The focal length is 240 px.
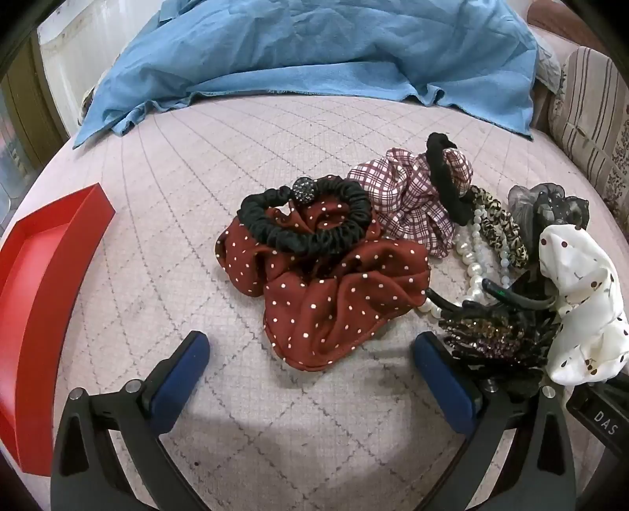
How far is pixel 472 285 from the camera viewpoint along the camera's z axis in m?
0.12

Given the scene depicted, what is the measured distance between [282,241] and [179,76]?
462 millimetres

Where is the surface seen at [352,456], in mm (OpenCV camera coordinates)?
(17, 81, 76)

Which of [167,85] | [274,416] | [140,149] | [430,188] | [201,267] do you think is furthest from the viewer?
[167,85]

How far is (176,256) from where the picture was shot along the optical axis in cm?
13.7

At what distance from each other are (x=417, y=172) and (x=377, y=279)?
6.3 centimetres

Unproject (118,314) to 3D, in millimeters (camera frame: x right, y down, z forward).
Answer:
(-121, 32, 113)

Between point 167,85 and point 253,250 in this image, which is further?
point 167,85

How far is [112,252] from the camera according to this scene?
5.55 inches

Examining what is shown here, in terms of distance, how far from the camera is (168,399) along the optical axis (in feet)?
0.21

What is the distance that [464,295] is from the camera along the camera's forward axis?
0.12 m

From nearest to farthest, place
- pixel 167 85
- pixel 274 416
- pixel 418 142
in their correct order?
pixel 274 416 → pixel 418 142 → pixel 167 85

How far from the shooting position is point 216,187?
0.17m

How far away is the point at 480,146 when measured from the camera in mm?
217

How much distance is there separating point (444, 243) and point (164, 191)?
21.9cm

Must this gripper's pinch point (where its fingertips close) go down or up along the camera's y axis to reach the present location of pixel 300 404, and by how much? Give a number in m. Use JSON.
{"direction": "down", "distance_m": 0.026}

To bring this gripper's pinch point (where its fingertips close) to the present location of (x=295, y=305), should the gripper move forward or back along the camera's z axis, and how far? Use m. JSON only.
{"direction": "back", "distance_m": 0.040}

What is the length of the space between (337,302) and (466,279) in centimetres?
9.1

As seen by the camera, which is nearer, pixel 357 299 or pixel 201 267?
pixel 357 299

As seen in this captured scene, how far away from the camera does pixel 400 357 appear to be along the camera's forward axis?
0.333 feet

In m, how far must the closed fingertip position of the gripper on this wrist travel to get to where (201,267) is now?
0.07

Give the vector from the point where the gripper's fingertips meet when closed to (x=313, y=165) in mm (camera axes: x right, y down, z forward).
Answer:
(1, -114, 54)

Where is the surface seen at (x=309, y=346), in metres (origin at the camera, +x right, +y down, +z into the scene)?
(-0.001, 0.029, 0.082)

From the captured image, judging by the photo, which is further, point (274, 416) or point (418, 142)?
point (418, 142)

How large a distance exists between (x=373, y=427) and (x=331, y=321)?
52mm

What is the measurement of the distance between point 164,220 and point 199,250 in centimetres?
5.1

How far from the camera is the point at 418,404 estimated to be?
0.09 meters
